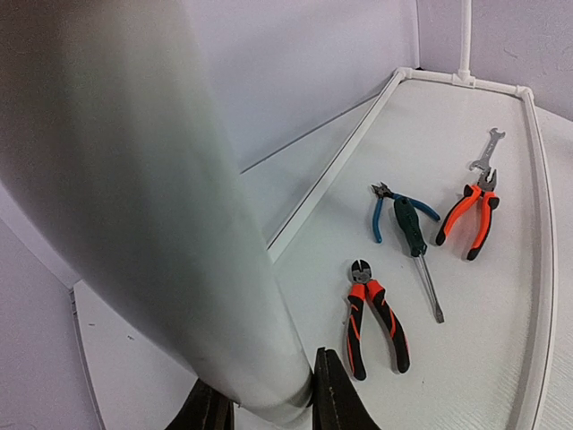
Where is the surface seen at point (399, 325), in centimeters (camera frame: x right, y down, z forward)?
(13.7, 12.9, 31.0)

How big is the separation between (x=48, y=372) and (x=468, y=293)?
1.817 ft

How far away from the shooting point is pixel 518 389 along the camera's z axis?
221 mm

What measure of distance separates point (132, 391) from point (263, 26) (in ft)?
2.12

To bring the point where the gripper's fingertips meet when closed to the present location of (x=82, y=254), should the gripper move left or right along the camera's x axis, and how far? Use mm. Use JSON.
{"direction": "left", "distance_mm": 26}

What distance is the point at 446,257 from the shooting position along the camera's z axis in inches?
14.55

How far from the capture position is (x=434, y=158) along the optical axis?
51.8 cm

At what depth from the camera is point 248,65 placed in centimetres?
54.1

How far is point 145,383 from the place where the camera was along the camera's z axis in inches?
13.10

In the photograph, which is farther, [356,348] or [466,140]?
[466,140]

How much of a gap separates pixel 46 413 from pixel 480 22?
46.44 inches

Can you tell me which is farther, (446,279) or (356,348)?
(446,279)

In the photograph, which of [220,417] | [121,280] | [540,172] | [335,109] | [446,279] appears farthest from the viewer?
[335,109]

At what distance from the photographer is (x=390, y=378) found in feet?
0.93

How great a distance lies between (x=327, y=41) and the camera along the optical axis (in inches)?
24.37

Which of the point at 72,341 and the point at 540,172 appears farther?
the point at 540,172

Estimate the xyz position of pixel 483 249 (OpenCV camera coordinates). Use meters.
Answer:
(0.286, 0.054, 0.360)

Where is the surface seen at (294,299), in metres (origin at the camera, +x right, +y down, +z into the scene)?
(0.021, 0.114, 0.384)

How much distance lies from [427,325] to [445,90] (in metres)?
0.66

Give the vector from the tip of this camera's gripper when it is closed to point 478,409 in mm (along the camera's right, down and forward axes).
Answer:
(210, 155, 132)

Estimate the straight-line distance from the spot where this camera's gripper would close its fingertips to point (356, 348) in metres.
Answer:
0.25

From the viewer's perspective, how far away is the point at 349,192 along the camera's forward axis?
506 mm

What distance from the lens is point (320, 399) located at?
7.4cm

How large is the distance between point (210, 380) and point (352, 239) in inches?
15.23

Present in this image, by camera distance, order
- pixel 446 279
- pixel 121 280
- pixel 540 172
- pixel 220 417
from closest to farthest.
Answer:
pixel 121 280, pixel 220 417, pixel 446 279, pixel 540 172

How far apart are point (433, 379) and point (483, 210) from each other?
253 millimetres

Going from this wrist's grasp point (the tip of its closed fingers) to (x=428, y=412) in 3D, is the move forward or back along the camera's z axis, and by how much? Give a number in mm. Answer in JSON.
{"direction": "forward", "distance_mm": 150}
